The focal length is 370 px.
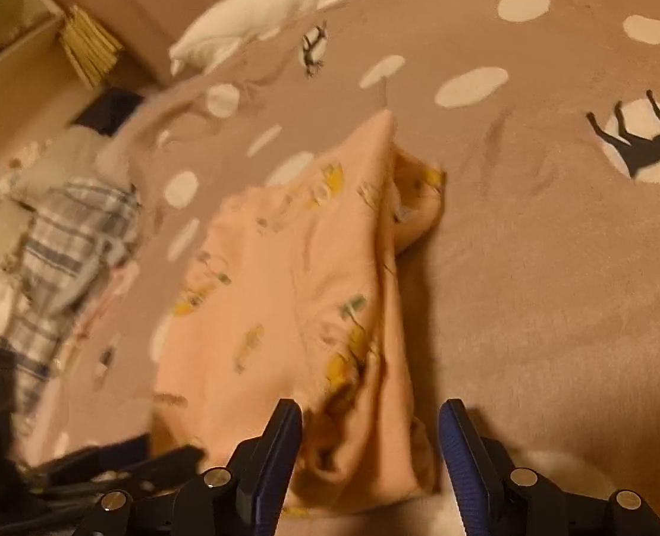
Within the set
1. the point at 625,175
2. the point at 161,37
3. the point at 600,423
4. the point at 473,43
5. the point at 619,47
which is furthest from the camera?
the point at 161,37

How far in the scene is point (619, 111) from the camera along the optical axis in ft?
0.476

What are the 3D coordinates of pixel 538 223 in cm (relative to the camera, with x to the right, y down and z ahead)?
(8.9, -2.2, 14.0)

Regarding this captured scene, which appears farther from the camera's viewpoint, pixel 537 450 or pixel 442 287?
pixel 442 287

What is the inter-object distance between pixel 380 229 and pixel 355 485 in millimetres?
97

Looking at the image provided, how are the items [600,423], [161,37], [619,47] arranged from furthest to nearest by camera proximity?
[161,37]
[619,47]
[600,423]

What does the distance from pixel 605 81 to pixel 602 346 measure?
7.55 inches

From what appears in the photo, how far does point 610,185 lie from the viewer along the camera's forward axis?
4.86 inches

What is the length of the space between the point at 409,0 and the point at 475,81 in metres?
0.264

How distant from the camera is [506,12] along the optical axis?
31.7 centimetres

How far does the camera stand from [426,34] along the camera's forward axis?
1.280 ft

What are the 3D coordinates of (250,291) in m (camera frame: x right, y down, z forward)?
(-0.043, 0.012, 0.192)

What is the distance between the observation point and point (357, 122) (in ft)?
1.141

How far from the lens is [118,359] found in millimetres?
389

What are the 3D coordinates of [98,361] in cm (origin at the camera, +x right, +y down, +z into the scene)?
(-34.6, 12.3, 45.2)

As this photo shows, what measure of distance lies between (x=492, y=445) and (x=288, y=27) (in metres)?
0.707

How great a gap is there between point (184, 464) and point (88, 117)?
5.380 feet

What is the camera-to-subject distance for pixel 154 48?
133.2 centimetres

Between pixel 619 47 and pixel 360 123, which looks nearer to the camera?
pixel 619 47

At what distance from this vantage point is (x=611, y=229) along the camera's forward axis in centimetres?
11.3

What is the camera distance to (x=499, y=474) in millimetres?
68

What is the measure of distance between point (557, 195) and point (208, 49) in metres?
0.779

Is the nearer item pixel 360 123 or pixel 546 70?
pixel 546 70
